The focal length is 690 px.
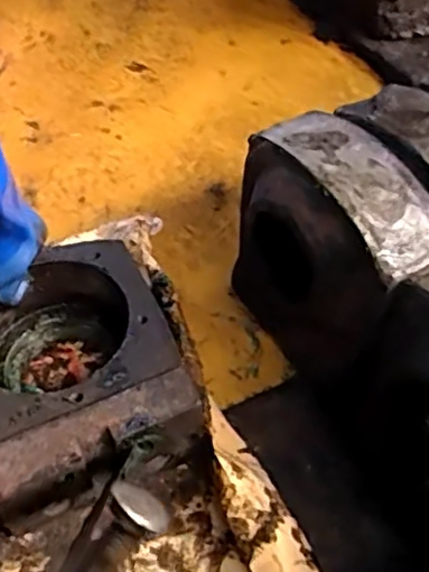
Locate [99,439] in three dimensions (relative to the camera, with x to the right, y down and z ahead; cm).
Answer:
(-7.3, 9.7, 43.4)

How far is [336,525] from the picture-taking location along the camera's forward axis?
1.606ft

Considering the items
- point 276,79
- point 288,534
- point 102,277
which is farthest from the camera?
point 276,79

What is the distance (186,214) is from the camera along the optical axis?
0.658 m

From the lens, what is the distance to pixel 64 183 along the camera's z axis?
27.29 inches

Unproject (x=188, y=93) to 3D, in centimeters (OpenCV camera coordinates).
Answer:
(-2.9, -21.4, 76.7)

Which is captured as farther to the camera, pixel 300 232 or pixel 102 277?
pixel 102 277

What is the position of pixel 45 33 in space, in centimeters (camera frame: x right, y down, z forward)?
(-20.9, -31.1, 84.2)

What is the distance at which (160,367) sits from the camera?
46.6 centimetres

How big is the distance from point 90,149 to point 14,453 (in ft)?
1.279

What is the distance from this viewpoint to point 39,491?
43.3cm

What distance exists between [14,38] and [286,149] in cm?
52.9

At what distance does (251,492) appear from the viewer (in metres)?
0.451

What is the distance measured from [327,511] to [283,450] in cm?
5.3

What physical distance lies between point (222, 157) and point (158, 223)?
0.375ft

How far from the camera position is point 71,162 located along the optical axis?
714 millimetres

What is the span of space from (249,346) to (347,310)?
0.141 meters

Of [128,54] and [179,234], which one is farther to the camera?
[128,54]

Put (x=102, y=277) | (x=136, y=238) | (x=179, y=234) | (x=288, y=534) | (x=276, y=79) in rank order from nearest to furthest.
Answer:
(x=288, y=534)
(x=102, y=277)
(x=136, y=238)
(x=179, y=234)
(x=276, y=79)

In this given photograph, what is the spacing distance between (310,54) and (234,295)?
0.360 metres

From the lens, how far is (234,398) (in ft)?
1.762

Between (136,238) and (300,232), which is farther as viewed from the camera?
(136,238)

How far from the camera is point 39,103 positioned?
77.0cm
